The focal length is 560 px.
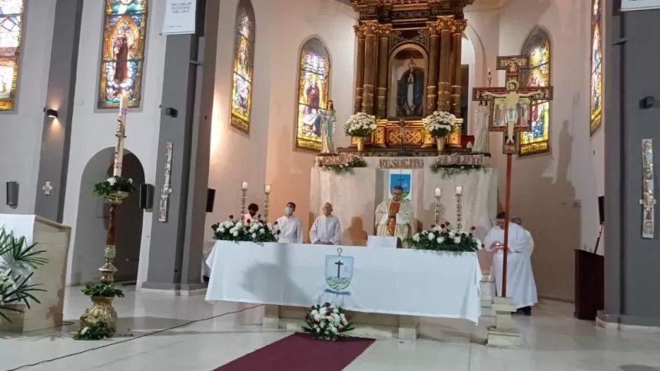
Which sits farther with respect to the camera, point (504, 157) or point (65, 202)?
point (504, 157)

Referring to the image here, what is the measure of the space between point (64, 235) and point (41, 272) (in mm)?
666

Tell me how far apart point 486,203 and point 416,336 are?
6.06 meters

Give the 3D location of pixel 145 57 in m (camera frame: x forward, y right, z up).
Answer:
(12.68, -4.19, 2.90)

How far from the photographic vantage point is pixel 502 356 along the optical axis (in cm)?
628

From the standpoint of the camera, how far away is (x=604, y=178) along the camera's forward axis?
33.4ft

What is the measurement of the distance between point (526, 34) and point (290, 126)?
7202mm

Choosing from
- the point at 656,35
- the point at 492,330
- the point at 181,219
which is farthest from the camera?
the point at 181,219

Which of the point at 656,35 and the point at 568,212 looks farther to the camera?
the point at 568,212

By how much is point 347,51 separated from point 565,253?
9.01m

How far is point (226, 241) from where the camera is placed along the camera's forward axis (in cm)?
761

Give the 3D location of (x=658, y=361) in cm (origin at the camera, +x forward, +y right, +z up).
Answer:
(633, 377, -202)

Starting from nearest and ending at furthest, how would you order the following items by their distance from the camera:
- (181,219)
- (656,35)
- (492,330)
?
1. (492,330)
2. (656,35)
3. (181,219)

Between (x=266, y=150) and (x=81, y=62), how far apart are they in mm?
5006

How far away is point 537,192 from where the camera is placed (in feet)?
47.0

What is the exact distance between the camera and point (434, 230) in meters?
6.89

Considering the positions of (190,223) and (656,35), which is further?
(190,223)

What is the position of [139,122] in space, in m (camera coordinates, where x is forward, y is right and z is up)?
(12.45, -4.26, 1.41)

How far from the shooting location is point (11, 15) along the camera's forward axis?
13797mm

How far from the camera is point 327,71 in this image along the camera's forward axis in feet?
57.4

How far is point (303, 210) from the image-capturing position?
54.4 ft

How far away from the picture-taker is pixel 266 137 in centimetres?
1532

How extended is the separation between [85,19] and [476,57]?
10944mm
